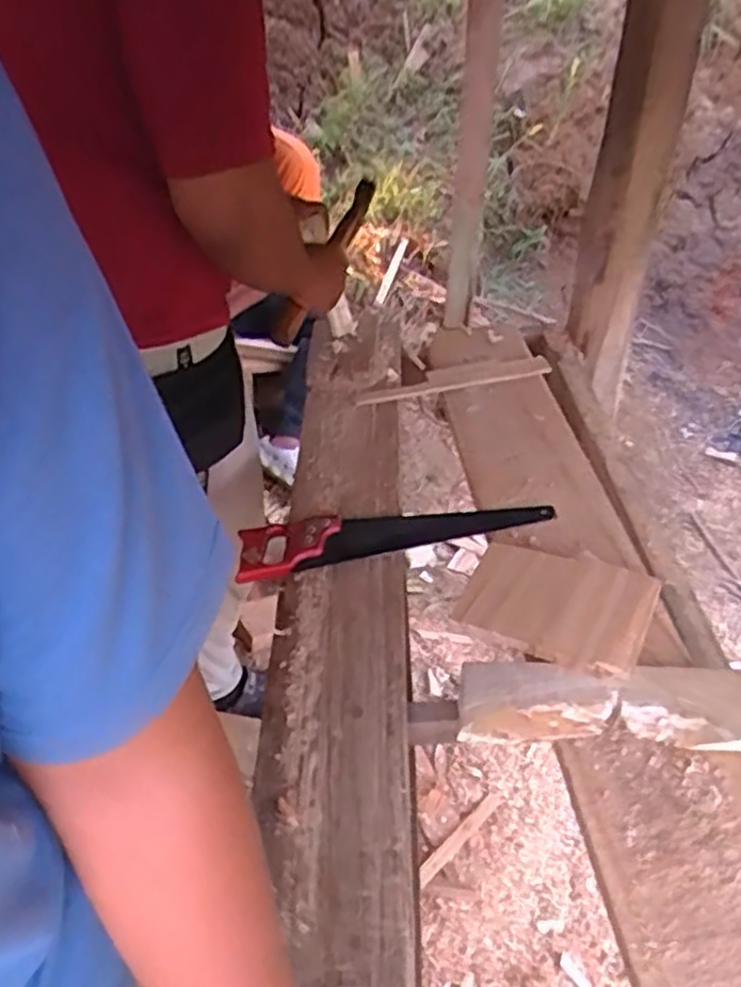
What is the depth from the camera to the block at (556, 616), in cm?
84.4
